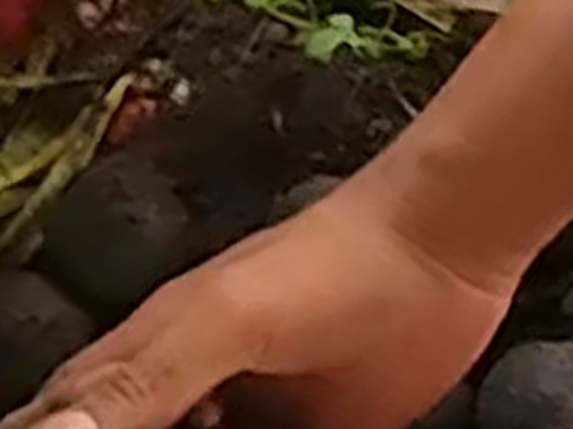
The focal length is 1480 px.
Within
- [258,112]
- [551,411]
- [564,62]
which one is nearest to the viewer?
[564,62]

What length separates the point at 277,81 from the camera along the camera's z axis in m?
0.697

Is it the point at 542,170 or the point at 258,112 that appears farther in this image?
the point at 258,112

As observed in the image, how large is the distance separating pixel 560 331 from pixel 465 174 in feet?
0.890

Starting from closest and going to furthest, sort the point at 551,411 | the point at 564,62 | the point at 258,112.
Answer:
the point at 564,62
the point at 551,411
the point at 258,112

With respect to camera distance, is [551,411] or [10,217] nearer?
[551,411]

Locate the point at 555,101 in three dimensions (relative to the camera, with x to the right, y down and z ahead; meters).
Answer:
(0.064, -0.027, 0.348)

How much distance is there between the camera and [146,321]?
0.399m

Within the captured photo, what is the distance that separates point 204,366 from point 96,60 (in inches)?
15.24

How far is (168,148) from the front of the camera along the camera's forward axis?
69.9 cm

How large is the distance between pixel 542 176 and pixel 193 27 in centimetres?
38.3

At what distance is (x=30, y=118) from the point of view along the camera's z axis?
709 millimetres

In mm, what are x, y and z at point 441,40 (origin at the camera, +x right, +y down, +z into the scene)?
(73, -83, 695)

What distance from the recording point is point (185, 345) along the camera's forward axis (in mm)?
355

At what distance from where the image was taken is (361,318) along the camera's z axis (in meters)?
0.362

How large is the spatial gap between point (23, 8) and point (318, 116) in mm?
161

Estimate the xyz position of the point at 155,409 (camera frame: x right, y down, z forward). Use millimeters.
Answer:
(-31, 46, 352)

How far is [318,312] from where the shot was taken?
14.14 inches

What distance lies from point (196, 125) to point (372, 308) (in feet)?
1.147

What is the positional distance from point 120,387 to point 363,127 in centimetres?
34.0

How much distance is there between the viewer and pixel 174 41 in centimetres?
72.0

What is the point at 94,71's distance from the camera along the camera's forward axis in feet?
2.355
